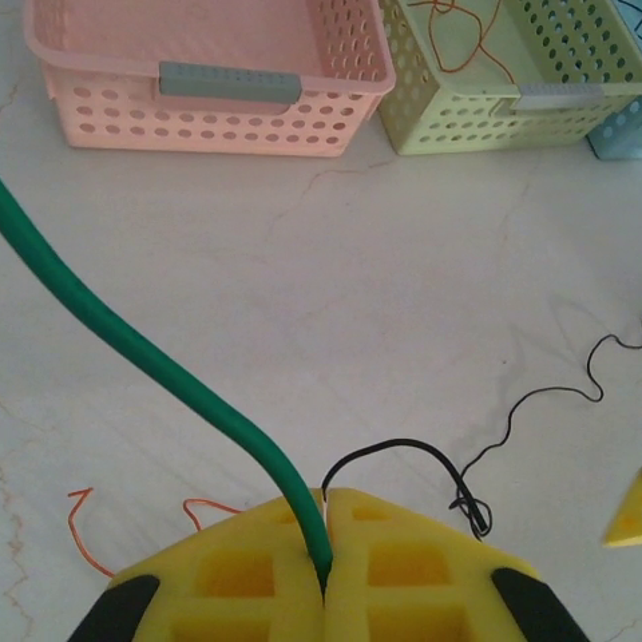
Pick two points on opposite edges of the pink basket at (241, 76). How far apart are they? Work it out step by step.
Real size: about 20.0 cm
Opposite edges: (46, 78), (393, 78)
Size in pixels = 393 - 46 = 347 px
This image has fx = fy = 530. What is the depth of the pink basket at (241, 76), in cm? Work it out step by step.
Depth = focal length * real size / size in pixels = 530 * 20.0 / 347 = 30.5 cm
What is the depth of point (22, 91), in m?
0.34
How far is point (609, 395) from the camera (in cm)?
38.8
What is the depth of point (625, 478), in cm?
36.5
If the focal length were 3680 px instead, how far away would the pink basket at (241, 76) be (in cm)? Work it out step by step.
Depth = focal length * real size / size in pixels = 3680 * 20.0 / 347 = 212.1 cm
